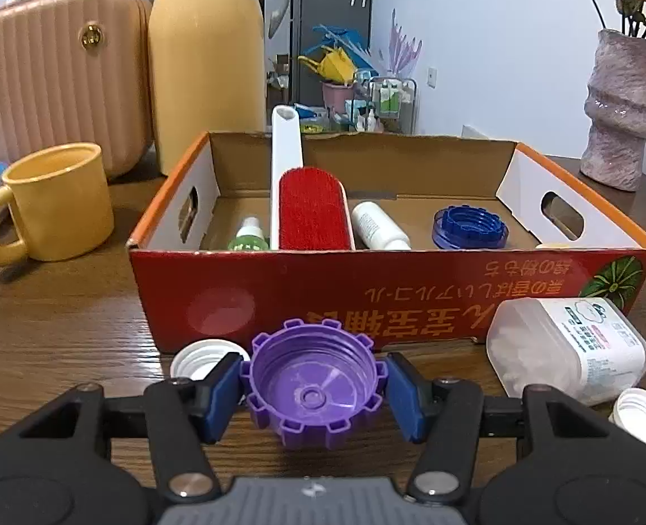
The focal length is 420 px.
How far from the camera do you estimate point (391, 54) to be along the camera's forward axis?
7.443 feet

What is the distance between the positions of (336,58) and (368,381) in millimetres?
2659

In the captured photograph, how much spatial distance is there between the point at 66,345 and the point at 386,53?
8.479 ft

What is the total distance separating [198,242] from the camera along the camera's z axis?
323mm

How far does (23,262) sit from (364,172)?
0.339 meters

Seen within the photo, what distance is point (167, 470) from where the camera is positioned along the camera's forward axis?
0.206 ft

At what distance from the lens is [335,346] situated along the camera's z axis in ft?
0.523

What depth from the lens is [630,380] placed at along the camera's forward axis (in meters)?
0.181

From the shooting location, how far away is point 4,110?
36.6 centimetres

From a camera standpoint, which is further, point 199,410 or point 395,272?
point 395,272

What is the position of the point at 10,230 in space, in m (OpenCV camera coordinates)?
(-0.325, -0.033, 0.350)

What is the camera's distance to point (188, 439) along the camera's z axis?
0.074 meters

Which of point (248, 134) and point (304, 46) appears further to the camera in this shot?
point (304, 46)

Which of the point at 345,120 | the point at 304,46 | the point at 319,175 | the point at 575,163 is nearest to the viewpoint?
the point at 319,175

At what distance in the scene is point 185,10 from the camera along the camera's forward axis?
0.371 metres

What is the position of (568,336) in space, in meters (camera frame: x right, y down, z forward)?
(0.125, 0.038, 0.186)

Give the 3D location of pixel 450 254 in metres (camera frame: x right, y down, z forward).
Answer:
(0.063, -0.004, 0.201)

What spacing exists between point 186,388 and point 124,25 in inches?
16.71

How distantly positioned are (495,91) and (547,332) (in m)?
1.327

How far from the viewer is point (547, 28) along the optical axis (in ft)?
3.040

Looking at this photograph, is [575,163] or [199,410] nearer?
[199,410]

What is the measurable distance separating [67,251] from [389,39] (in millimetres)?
2489

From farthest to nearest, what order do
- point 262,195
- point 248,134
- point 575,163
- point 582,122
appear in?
1. point 582,122
2. point 575,163
3. point 262,195
4. point 248,134
